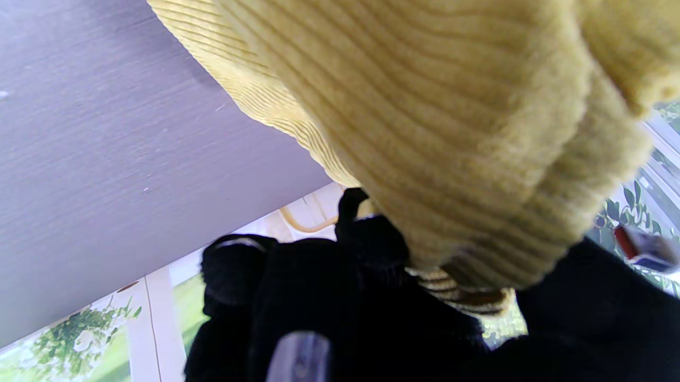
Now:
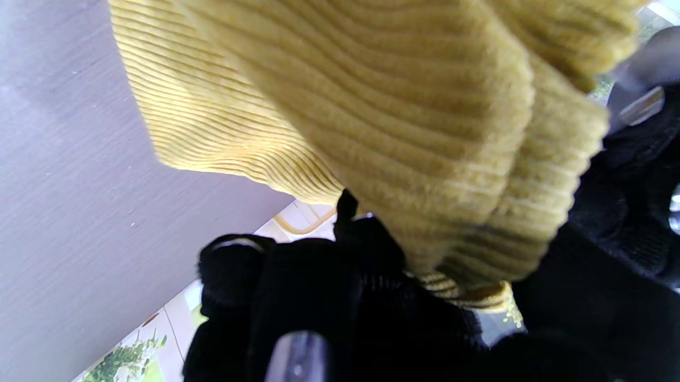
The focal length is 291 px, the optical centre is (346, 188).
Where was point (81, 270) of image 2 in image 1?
[78, 225]
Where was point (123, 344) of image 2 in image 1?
[93, 306]
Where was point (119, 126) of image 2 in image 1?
[170, 85]
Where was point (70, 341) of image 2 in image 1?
[42, 295]
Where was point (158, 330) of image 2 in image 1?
[133, 300]
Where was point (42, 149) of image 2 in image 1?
[83, 92]
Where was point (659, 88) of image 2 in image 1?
out of view
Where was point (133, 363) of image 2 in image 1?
[99, 329]
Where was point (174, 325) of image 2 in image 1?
[152, 298]
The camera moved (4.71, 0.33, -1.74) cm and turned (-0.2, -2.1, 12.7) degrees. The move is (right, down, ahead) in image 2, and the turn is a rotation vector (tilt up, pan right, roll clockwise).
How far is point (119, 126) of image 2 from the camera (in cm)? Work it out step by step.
Same point in image 1: (170, 85)
Lens distortion: small
Without the rotation = (170, 85) rotated by (0.2, 2.1, -12.7) degrees = (166, 125)
Parallax in x = 166 - 119 = 47 px
Pixels from centre = 166 - 346 = -180 px
Depth = (focal length * move right - pixels from centre * move ahead) / parallax = (291 * 4.71 - (-180) * (-1.74)) / 47 = (1370.61 - 313.2) / 47 = 1057.41 / 47 = 22.5 cm
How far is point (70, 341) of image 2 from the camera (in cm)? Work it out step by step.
Same point in image 1: (42, 295)
Lens distortion: too large to triangulate
Estimated depth ≈ 39.6 cm
